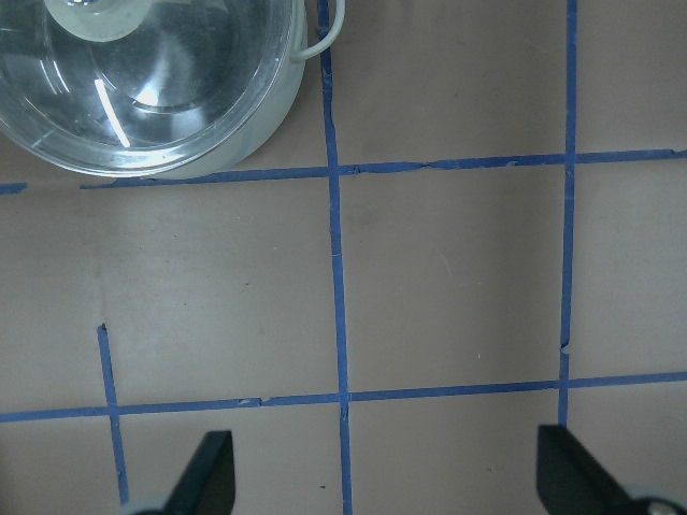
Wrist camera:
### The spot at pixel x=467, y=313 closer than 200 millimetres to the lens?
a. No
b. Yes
a

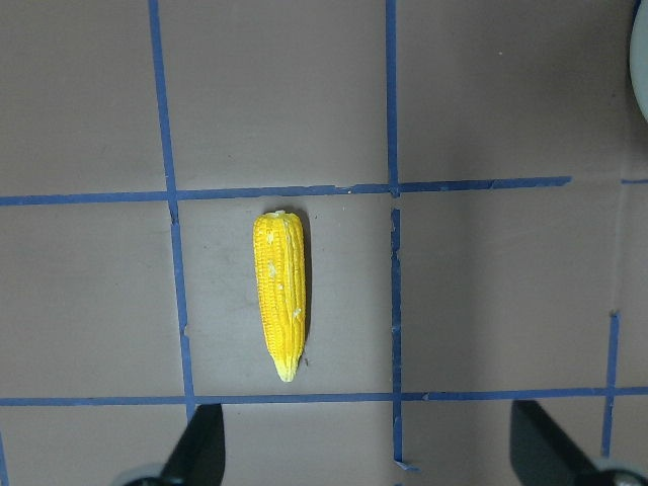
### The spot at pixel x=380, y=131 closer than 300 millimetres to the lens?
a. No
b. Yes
a

